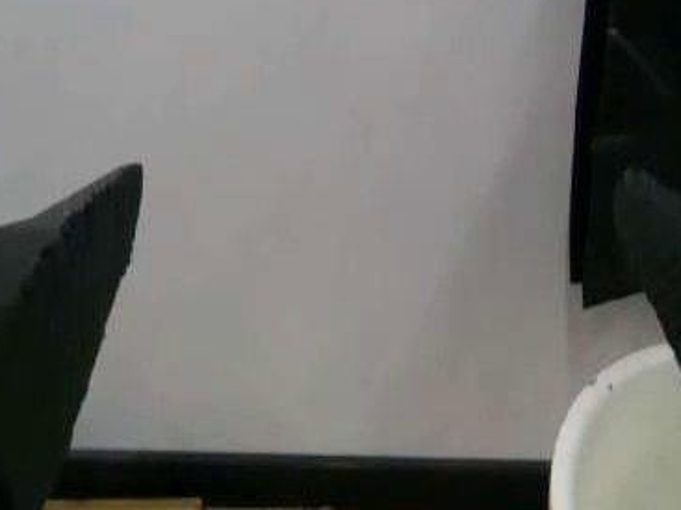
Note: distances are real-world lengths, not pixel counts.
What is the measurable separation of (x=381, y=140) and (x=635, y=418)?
258 millimetres

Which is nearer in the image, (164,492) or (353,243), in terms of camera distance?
(353,243)

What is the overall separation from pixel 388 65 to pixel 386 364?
0.222 metres

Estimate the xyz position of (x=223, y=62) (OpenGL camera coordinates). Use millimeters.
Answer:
(-100, 124, -505)

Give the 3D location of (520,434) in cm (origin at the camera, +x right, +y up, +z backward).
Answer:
(18.0, -13.4, -61.8)

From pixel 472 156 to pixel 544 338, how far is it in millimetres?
156

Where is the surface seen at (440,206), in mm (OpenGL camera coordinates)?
(90, 33, -539)

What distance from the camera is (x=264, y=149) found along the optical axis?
52.9 cm

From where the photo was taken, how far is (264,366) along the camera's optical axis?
1.990 ft

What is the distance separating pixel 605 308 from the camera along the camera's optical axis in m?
0.564

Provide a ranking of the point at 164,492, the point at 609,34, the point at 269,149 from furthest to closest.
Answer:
the point at 164,492
the point at 269,149
the point at 609,34

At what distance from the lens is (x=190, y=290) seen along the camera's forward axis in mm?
581

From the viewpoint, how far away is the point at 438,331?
1.912 ft

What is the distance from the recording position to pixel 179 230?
1.840 ft

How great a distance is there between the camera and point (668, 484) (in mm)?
372

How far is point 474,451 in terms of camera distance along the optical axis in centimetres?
62.8

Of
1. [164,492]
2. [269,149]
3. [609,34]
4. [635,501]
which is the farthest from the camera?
[164,492]

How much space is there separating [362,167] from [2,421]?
463 millimetres

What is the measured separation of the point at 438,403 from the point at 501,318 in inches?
3.65

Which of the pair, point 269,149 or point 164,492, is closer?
point 269,149

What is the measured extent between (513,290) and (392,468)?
0.190 meters

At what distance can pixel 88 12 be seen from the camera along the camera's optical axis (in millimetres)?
496
